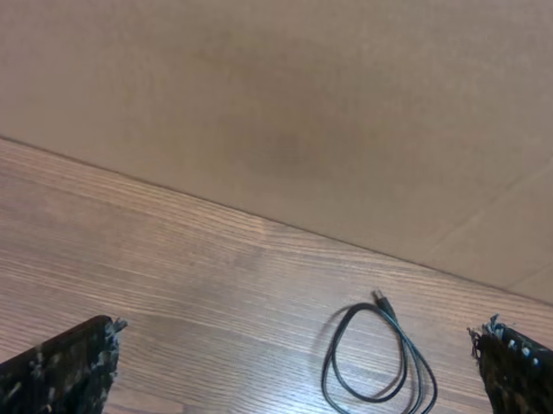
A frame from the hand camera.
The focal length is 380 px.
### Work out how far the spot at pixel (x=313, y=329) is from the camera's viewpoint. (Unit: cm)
48.2 centimetres.

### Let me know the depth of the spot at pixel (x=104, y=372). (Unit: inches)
3.7 inches.

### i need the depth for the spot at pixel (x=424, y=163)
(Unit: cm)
37.3 centimetres.

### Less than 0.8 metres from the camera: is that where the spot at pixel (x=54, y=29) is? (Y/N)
Y.

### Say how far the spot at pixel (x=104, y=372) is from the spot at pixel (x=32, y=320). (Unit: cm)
44.1 centimetres.

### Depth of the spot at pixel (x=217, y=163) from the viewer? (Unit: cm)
47.5 centimetres.

